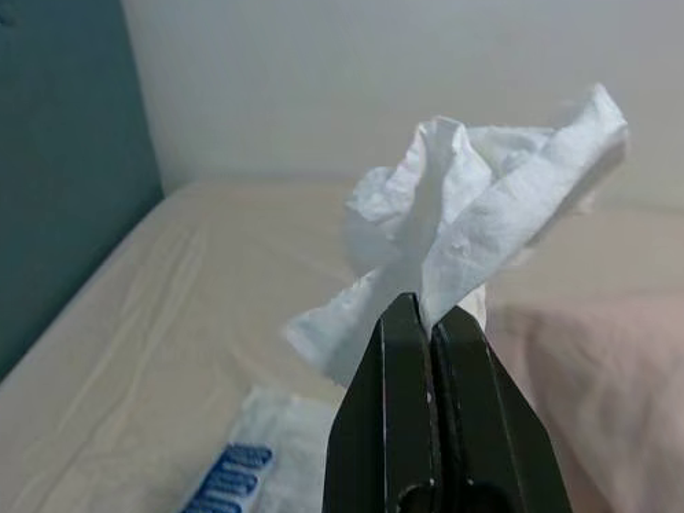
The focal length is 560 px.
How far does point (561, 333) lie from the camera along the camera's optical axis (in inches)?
18.02

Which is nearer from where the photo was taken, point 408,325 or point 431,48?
point 408,325

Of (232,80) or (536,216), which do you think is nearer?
(536,216)

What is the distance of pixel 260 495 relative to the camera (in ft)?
1.57

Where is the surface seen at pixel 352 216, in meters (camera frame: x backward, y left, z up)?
(-0.148, -0.003, 0.011)

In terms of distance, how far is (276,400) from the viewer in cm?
56.9

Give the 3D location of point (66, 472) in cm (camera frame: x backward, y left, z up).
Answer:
(-53.6, 25.0, -19.6)

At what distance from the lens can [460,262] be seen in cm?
10.1

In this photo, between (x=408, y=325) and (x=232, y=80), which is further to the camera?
(x=232, y=80)

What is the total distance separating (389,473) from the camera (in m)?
0.07

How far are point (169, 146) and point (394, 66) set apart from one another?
0.38m

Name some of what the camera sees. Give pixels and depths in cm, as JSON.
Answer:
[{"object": "crumpled white tissue", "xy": [485, 202], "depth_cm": 10.1}]

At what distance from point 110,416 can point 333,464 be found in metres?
0.58

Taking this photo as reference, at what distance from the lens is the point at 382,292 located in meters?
0.13

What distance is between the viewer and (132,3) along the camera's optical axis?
0.81 meters

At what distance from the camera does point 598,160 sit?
10.6 cm

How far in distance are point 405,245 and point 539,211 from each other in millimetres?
35

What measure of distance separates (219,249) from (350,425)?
0.74m
